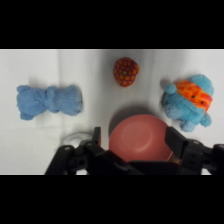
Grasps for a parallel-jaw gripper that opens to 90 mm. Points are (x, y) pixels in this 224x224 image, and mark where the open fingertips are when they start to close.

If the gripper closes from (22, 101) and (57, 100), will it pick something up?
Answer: No

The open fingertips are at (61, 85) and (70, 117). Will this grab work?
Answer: Yes

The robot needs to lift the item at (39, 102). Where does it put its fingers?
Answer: [[56, 83], [56, 116]]

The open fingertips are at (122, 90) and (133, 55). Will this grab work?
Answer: Yes

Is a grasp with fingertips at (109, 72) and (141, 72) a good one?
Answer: Yes

